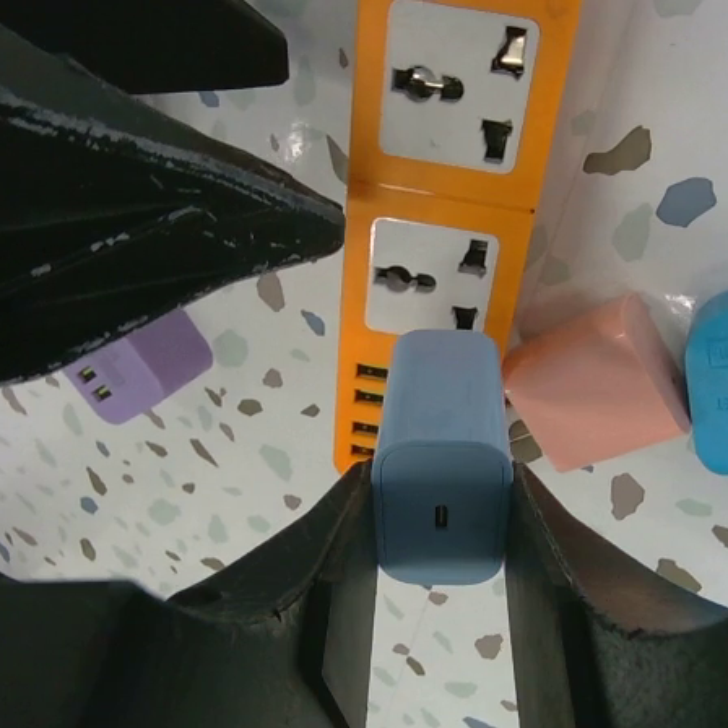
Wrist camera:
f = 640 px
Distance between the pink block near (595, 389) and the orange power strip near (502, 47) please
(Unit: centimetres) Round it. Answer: They're about 9 centimetres apart.
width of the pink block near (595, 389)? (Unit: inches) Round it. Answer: It measures about 2 inches.
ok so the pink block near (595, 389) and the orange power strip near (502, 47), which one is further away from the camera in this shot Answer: The pink block is farther.
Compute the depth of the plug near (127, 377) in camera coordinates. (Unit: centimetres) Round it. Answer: I'd estimate 25 centimetres.
